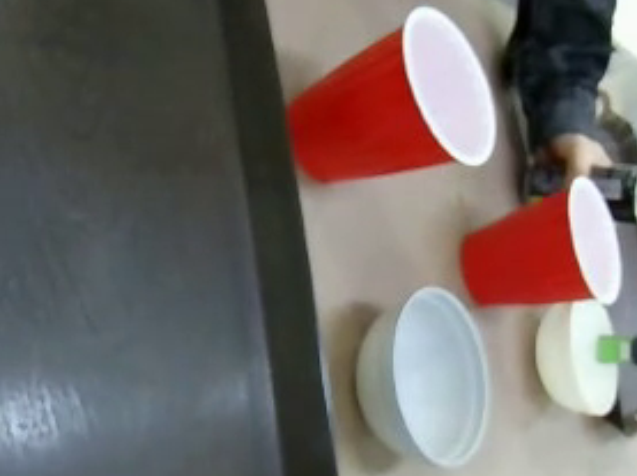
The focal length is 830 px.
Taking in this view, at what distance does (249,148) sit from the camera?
0.48 meters

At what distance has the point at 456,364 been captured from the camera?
551 millimetres

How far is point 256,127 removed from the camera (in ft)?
1.59

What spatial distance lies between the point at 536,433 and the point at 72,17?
516mm

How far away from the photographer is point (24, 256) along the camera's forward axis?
1.197 ft

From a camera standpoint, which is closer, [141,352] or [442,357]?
[141,352]

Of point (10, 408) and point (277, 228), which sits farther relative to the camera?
point (277, 228)

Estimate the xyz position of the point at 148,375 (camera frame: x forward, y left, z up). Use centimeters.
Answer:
(40.4, 8.4, -6.9)

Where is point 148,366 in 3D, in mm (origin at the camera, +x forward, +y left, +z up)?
(405, 84, -64)

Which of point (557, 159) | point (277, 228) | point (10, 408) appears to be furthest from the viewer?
point (557, 159)

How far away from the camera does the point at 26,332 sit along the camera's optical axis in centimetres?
35.7

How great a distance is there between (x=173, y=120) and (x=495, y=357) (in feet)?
1.15

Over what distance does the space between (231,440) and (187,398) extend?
37 millimetres

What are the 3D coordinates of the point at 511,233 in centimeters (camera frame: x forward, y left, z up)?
(59.8, -14.1, 0.4)

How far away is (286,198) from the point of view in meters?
0.47

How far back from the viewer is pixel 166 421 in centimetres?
40.6

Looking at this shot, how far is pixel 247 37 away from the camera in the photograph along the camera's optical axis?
1.615 feet

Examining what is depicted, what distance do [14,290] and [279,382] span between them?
0.548ft

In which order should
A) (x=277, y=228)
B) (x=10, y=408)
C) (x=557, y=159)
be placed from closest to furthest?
(x=10, y=408), (x=277, y=228), (x=557, y=159)

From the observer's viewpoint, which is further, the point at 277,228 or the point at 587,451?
the point at 587,451

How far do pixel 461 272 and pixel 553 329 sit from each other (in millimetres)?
136

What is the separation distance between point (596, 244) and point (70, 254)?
363 mm

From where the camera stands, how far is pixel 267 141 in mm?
481
